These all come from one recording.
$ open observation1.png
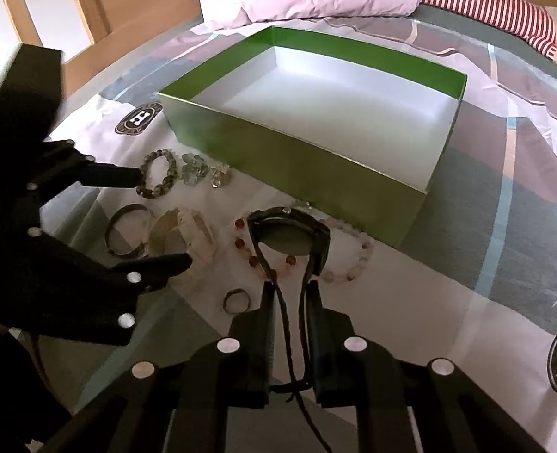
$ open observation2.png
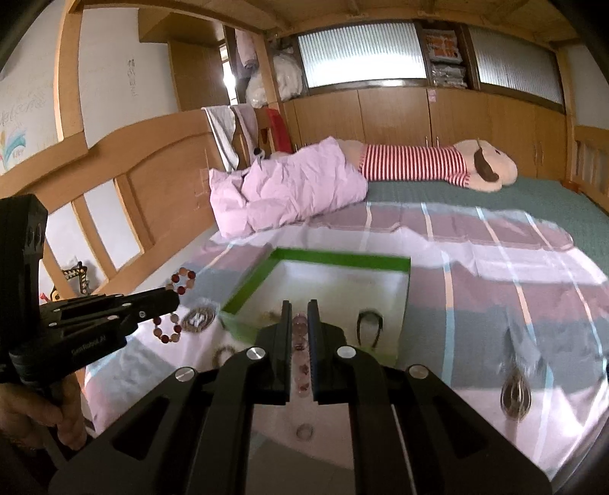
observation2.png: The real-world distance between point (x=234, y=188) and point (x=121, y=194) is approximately thirty-nine centimetres.
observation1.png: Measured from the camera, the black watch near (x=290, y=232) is twelve centimetres away.
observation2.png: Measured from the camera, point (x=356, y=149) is one hundred four centimetres away.
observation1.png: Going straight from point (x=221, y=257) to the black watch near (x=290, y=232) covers twelve centimetres.
